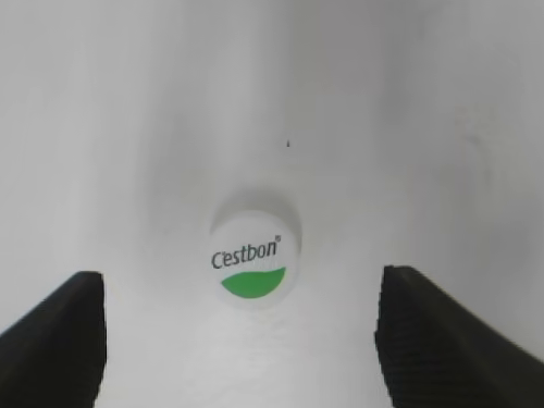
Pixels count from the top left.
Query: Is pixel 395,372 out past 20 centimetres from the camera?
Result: No
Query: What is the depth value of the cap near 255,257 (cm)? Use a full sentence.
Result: The cap near 255,257 appears at a camera distance of 16.9 centimetres.
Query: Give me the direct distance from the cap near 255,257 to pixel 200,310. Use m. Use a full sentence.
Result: The Euclidean distance from the cap near 255,257 to pixel 200,310 measures 0.027 metres.
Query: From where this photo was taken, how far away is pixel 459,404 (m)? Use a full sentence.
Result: The distance between the lens and pixel 459,404 is 0.084 metres.
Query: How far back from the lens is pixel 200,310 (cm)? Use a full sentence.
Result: Looking through the camera, pixel 200,310 is about 17.6 centimetres away.
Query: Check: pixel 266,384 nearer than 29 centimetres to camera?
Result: Yes
